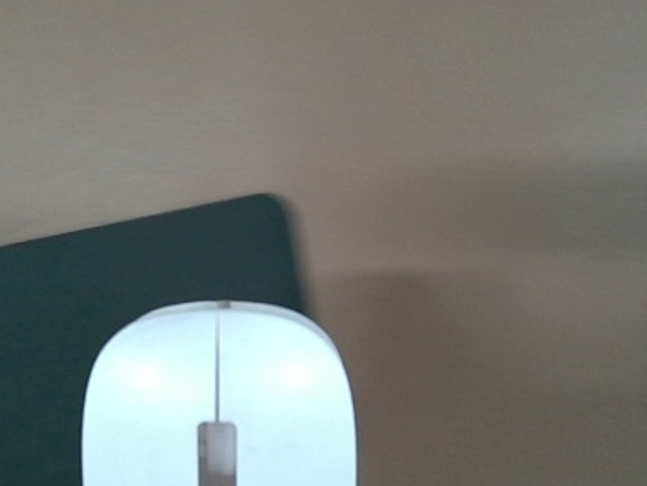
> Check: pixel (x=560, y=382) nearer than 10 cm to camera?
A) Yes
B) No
B
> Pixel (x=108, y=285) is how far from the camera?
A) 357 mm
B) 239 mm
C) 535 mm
B
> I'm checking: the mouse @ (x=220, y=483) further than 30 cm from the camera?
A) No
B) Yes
A
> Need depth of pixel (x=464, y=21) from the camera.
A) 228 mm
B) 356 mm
A
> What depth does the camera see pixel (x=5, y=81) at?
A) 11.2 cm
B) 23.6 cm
B
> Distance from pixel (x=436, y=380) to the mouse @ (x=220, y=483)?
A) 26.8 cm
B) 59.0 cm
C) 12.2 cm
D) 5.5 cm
C
